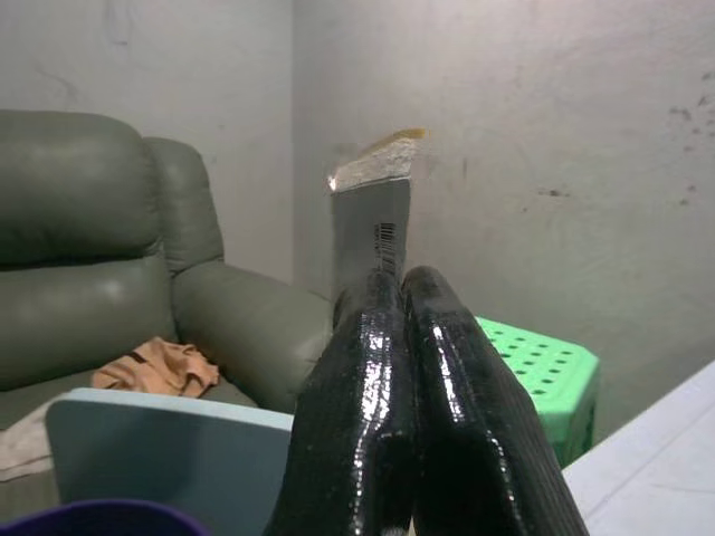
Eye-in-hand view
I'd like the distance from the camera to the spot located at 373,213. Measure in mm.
113 mm
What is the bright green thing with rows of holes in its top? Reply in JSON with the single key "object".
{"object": "plastic stool"}
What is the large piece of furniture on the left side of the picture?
It is a padded grey-green armchair or sofa.
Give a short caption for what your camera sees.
Gripper holding a barcoded packet indoors
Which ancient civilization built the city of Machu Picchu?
Machu Picchu was built by the Inca civilization in the 15th century.
